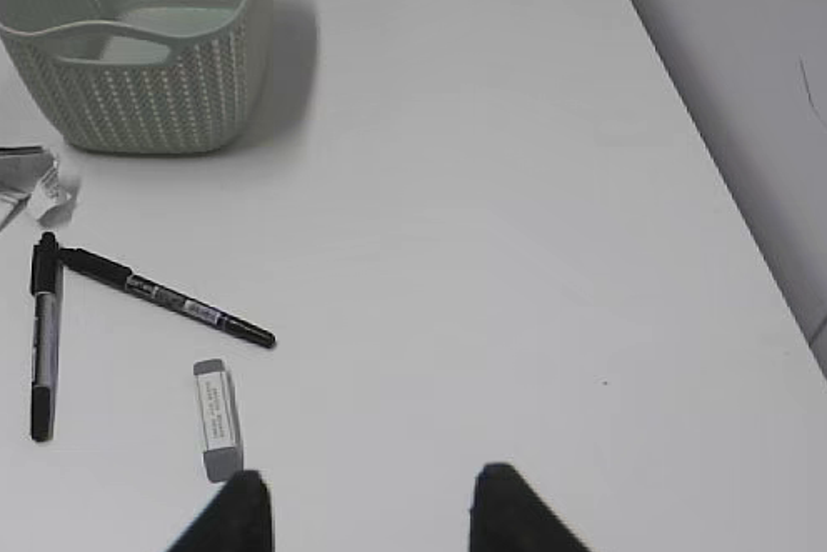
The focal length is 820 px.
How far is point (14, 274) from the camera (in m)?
0.466
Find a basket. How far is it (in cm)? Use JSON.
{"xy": [134, 69], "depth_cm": 46.5}
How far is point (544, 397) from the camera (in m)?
0.413
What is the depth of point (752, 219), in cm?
52.0
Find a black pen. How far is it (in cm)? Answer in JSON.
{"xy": [77, 260], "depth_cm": 46.4}
